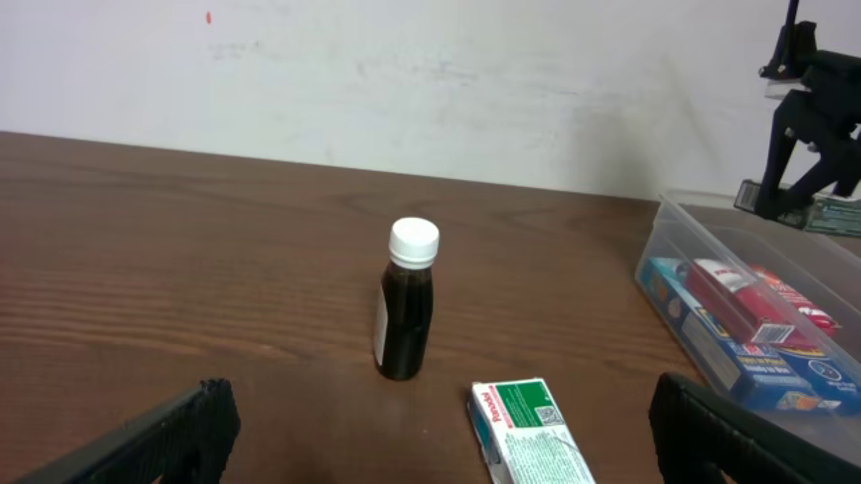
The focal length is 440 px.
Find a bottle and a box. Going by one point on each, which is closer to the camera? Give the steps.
Bottle: pixel (405, 304), depth ≈ 27.7 cm
Box: pixel (530, 451), depth ≈ 24.2 cm
Depths: 24.2 < 27.7
Closer: box
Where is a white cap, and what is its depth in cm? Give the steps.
Pixel: (413, 241)
Edge pixels: (414, 218), (414, 268)
Span in the image = 268 - 218 = 50 px
Physical span ≈ 3.1 cm
Depth = focal length × physical span / span in the image = 440 × 3.1 / 50 = 27.3 cm
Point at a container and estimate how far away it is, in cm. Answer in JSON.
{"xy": [794, 383], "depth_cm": 31.4}
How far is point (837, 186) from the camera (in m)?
0.325
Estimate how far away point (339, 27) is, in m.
0.519
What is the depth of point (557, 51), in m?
0.546
